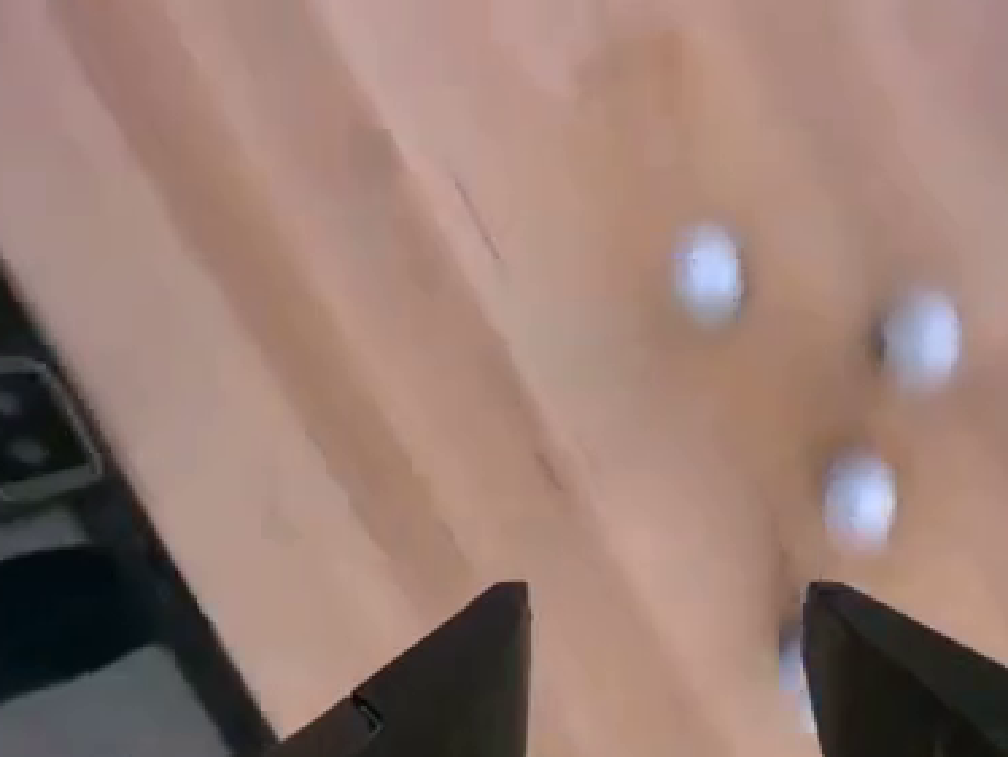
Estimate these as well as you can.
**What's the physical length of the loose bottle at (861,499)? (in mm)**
25 millimeters.

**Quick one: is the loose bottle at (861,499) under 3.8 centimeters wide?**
Yes.

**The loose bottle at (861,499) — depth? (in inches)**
8.5 inches.

